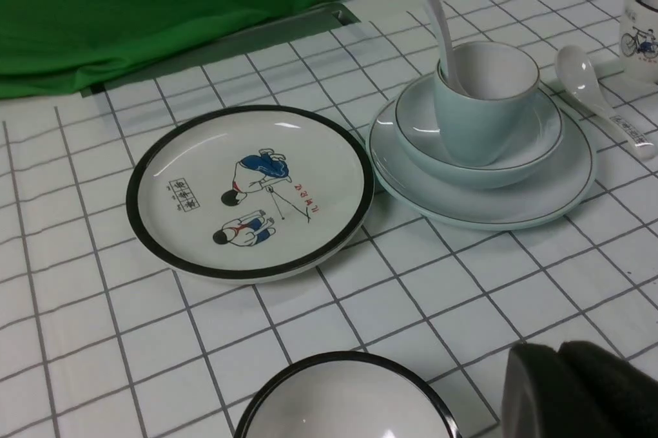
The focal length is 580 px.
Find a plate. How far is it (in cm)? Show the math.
Pixel: (250, 190)
Endpoints: (126, 204), (372, 184)
Span in pixels = √((372 - 126)² + (204 - 184)²) = 247 px
Actual span ≈ 18.7 cm
Distance from the camera = focal length · actual span / span in pixels = 580 · 18.7 / 247 = 43.9 cm
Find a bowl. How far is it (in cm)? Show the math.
Pixel: (344, 409)
Endpoints: (247, 407), (446, 407)
Span in pixels = 446 - 247 = 199 px
Actual span ≈ 10.1 cm
Distance from the camera = focal length · actual span / span in pixels = 580 · 10.1 / 199 = 29.4 cm
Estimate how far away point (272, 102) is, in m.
0.55
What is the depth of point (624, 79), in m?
0.56
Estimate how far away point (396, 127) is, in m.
0.44
